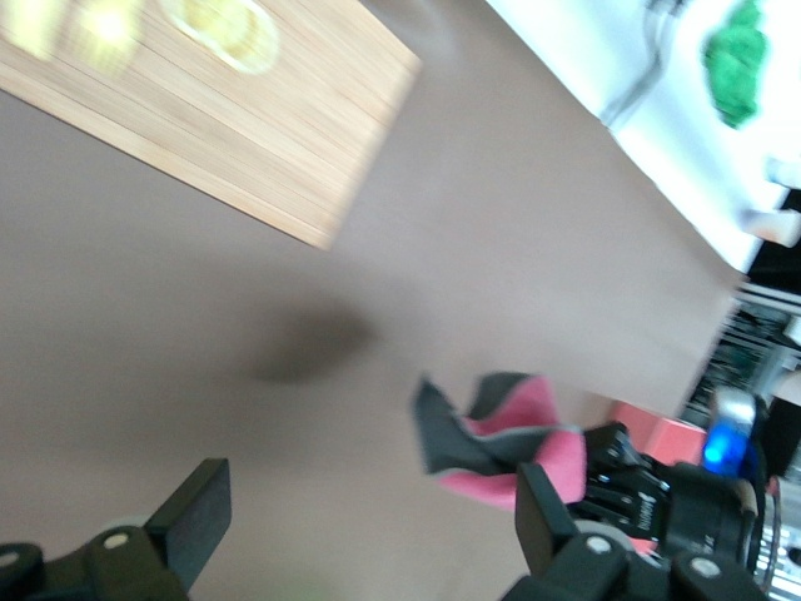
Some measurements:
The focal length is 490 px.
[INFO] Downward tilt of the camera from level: 53°
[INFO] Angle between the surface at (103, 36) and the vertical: 86°
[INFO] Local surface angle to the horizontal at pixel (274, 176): 5°
